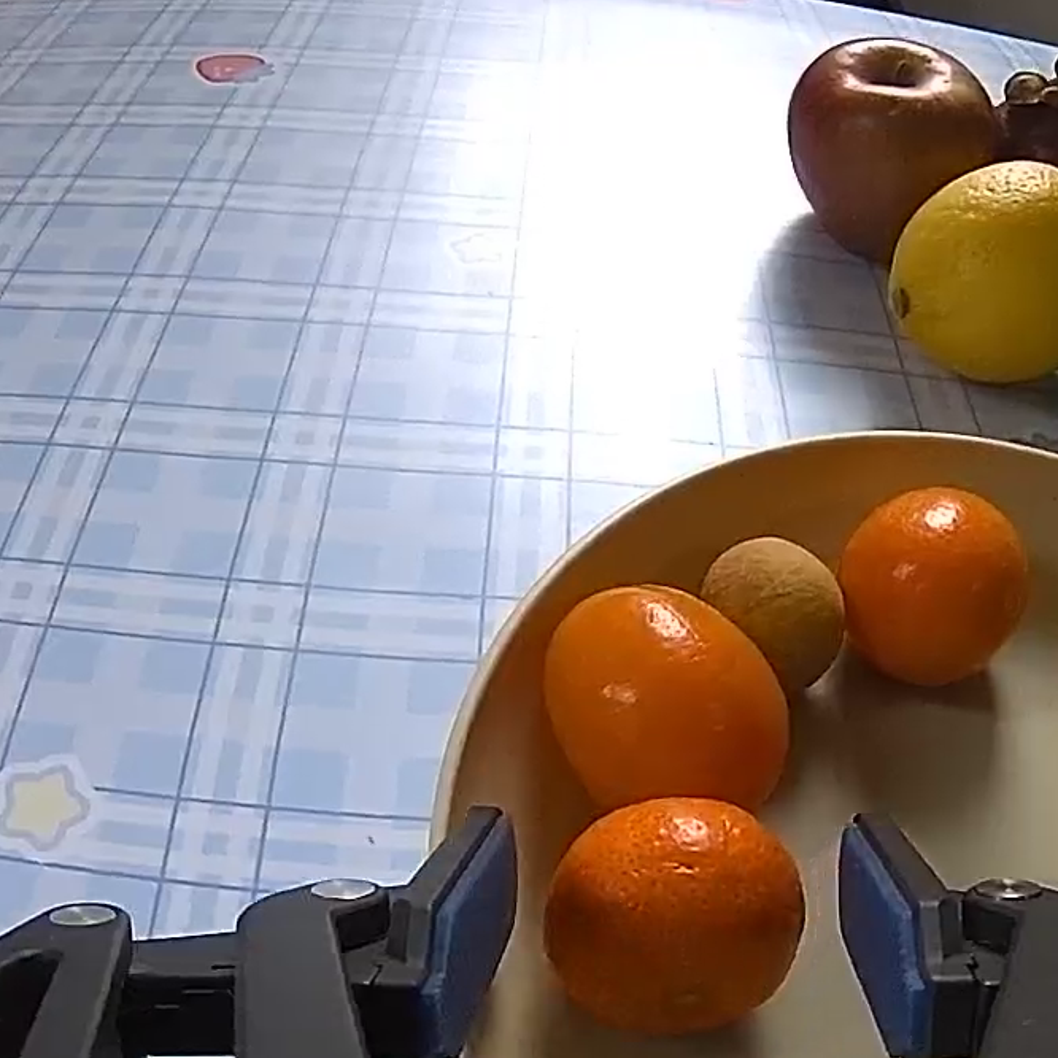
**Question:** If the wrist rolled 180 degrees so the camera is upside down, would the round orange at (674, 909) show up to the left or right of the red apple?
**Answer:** right

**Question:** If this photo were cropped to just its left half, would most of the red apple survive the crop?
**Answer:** no

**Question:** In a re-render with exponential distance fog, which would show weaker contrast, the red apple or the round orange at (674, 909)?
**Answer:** the red apple

